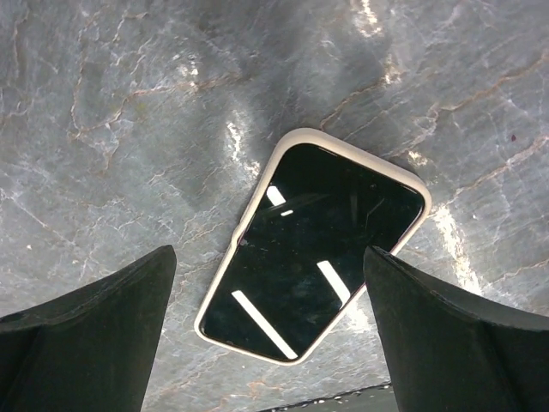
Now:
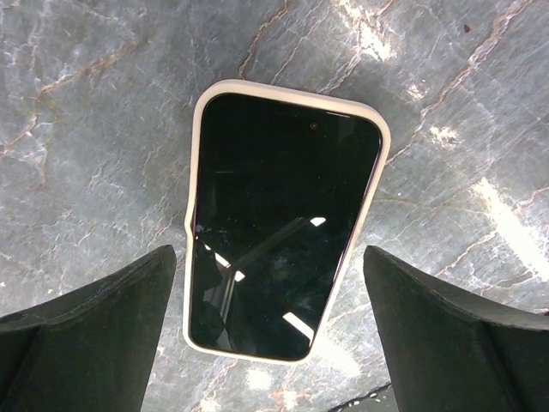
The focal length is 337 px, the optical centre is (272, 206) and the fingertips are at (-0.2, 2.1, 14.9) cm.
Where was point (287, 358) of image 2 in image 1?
[279, 358]
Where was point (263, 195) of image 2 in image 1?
[310, 229]
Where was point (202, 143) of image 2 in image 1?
[273, 177]
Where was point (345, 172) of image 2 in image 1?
[384, 226]
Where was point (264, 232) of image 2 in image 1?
[300, 257]
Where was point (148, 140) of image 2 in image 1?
[219, 157]
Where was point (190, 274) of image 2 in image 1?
[221, 275]
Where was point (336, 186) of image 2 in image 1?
[374, 235]
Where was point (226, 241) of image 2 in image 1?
[264, 258]
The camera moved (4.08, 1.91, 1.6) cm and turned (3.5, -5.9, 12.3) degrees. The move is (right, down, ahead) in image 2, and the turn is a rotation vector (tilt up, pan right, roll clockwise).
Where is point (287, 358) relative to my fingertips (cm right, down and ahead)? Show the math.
In image 1: (279, 358)
Lens distortion: small
Corrected for the turn = (279, 358) rotated by (-3.5, 5.9, -12.3) degrees = (350, 376)
Parallax in x = 350 - 287 = 63 px
Pixels from centre = 350 - 272 = 78 px
Depth = (focal length × move right - pixels from centre × move ahead) / parallax = (337 × 4.08 - 78 × 1.6) / 63 = (1374.96 - 124.8) / 63 = 1250.16 / 63 = 19.8 cm
Right of the camera = (x - centre x) × depth / focal length = (287 - 272) × 19.8 / 337 = 0.9 cm
Down from the camera = (y - centre y) × depth / focal length = (358 - 206) × 19.8 / 337 = 8.9 cm
From the fingertips = (right, down, depth) - fingertips = (0.9, 8.9, 19.8) - (-0.2, 2.1, 14.9) = (1.1, 6.8, 4.9) cm
Would closing now pinch that exact spot? no
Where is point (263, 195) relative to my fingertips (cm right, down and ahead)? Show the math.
In image 1: (310, 229)
Lens distortion: small
Corrected for the turn = (310, 229) rotated by (-3.5, 5.9, -12.3) degrees = (352, 238)
Parallax in x = 352 - 263 = 89 px
Pixels from centre = 352 - 272 = 80 px
Depth = (focal length × move right - pixels from centre × move ahead) / parallax = (337 × 4.08 - 80 × 1.6) / 89 = (1374.96 - 128) / 89 = 1246.96 / 89 = 14.0 cm
Right of the camera = (x - centre x) × depth / focal length = (263 - 272) × 14.0 / 337 = -0.4 cm
Down from the camera = (y - centre y) × depth / focal length = (195 - 206) × 14.0 / 337 = -0.5 cm
From the fingertips = (right, down, depth) - fingertips = (-0.4, -0.5, 14.0) - (-0.2, 2.1, 14.9) = (-0.2, -2.6, -0.9) cm
Would closing now pinch that exact spot? no
